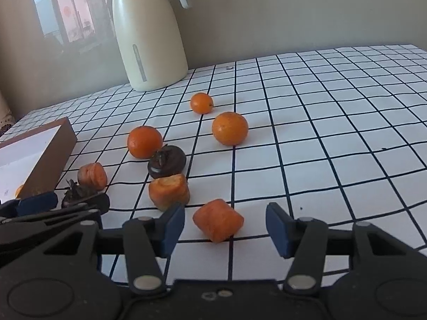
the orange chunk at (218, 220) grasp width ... 3 centimetres
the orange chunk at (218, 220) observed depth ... 17 centimetres
